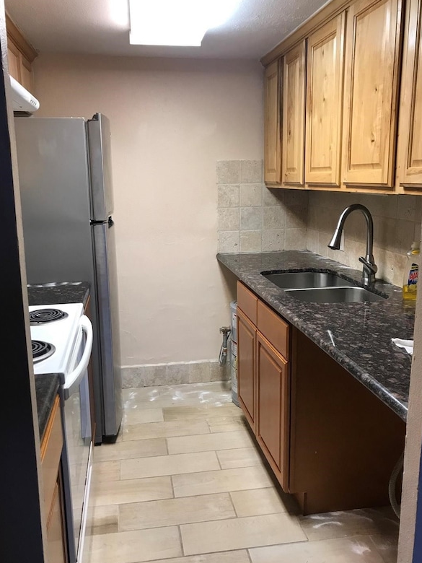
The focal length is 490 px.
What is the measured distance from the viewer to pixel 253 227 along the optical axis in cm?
346

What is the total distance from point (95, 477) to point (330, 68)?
2.27 meters

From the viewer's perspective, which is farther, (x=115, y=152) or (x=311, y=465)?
(x=115, y=152)

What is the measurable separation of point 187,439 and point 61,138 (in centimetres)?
177

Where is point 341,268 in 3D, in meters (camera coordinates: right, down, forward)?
(0.75, -0.08, 2.83)

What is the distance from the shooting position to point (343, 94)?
2.19m

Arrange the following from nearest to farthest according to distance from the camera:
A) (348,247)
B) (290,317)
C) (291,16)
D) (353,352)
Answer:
(353,352), (290,317), (291,16), (348,247)

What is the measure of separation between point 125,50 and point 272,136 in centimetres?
104

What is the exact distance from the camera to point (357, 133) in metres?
2.08

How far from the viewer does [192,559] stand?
1.92 meters

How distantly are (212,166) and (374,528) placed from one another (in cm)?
232

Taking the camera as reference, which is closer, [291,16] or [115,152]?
[291,16]

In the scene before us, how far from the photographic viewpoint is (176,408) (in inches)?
126

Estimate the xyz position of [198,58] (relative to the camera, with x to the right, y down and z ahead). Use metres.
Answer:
(-0.08, -1.44, 3.19)

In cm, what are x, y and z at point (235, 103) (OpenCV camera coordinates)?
(16, -119, 329)

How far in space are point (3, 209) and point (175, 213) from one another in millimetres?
2663

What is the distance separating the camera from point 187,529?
2.08 metres

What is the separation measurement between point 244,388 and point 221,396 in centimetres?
57

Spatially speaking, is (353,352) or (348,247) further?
(348,247)

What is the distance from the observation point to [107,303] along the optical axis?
8.63ft

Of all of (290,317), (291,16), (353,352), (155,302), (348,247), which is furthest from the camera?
(155,302)

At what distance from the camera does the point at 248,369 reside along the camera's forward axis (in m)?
2.71

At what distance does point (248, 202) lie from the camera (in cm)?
343
